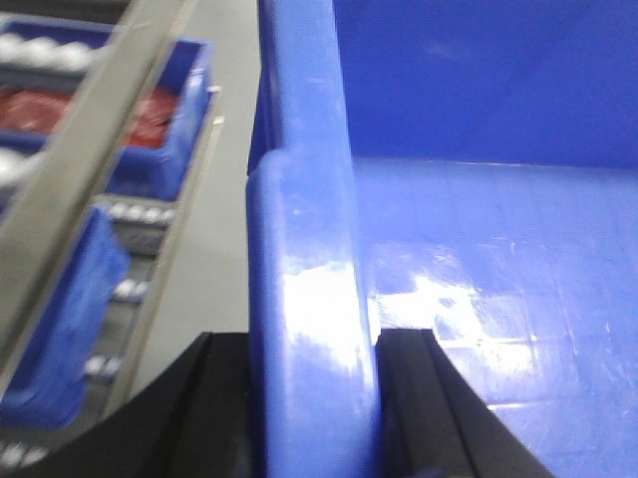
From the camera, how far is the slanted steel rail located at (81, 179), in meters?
0.391 meters.
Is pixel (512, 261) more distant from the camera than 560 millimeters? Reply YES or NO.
NO.
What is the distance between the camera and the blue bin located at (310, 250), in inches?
3.6 inches.
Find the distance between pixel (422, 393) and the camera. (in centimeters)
8.0 centimeters.
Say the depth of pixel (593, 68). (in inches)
10.2 inches.
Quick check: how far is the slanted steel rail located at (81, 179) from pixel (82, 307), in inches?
19.5 inches.
